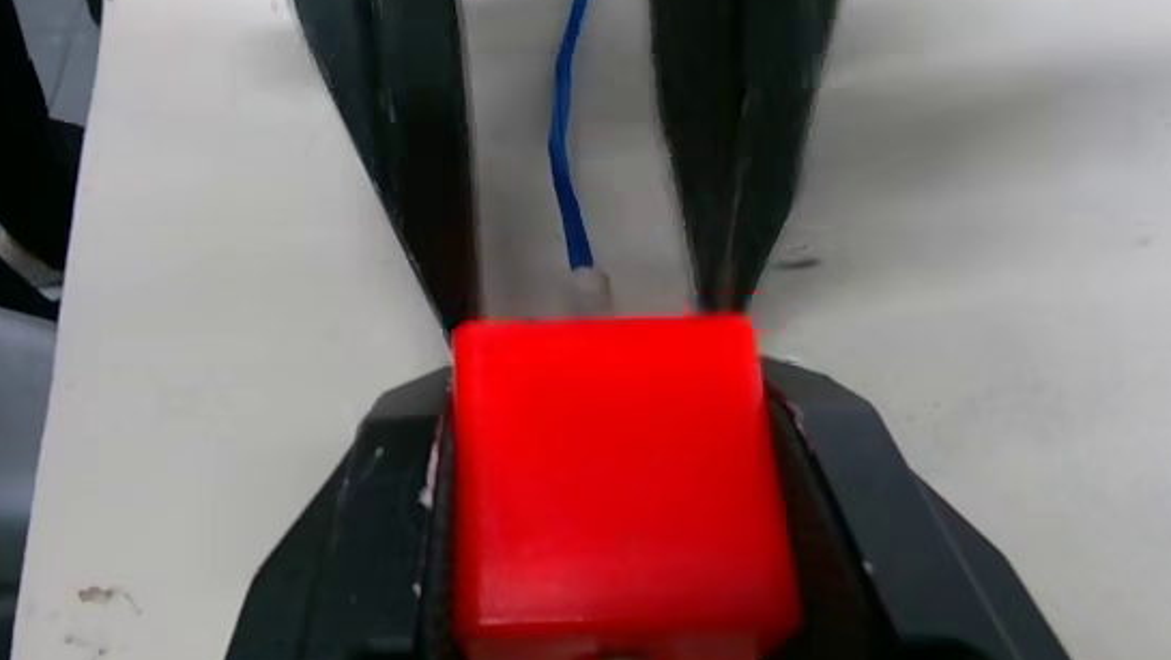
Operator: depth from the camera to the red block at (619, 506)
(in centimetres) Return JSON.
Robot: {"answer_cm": 7.2}
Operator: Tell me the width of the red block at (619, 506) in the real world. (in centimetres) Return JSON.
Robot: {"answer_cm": 2.7}
